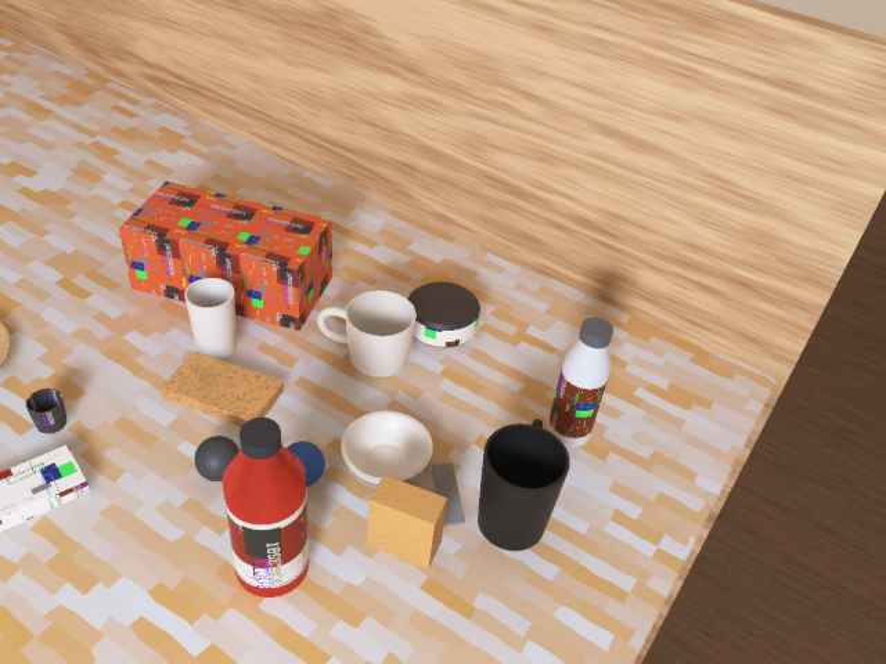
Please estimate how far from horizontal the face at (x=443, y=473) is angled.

about 0°

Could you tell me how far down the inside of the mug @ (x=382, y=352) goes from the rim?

about 0.06 m

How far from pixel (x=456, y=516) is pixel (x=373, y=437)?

about 0.12 m

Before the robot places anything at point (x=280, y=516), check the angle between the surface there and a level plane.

about 90°

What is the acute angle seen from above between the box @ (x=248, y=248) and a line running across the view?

about 15°

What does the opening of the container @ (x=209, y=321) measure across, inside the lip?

about 0.05 m

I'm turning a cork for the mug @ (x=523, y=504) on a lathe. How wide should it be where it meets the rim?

about 0.07 m

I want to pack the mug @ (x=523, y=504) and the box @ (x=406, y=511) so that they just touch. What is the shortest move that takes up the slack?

about 0.04 m

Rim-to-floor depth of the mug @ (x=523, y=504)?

about 0.09 m

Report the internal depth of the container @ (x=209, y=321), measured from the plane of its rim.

about 0.07 m

